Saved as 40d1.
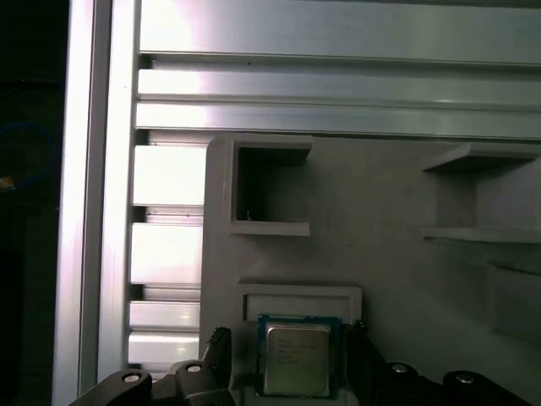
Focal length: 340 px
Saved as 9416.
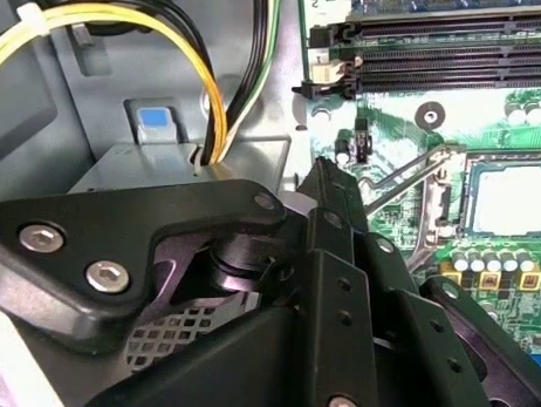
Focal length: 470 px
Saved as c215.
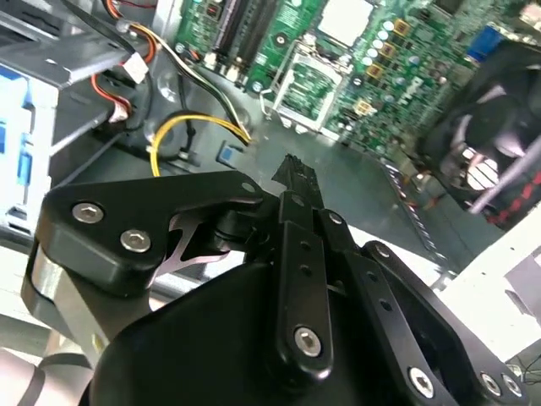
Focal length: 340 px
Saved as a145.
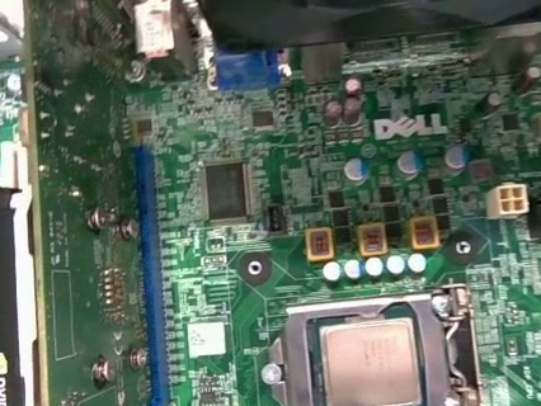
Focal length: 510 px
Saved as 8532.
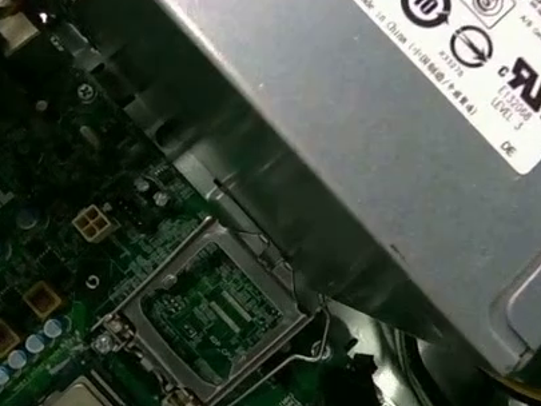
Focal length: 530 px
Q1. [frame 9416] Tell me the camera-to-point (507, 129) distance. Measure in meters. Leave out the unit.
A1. 0.180

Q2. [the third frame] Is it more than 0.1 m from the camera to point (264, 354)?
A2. no

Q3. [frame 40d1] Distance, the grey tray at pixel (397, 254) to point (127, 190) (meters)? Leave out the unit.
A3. 0.141

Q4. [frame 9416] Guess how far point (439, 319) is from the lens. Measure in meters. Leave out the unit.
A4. 0.096

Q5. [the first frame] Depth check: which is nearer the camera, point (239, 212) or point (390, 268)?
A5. point (239, 212)

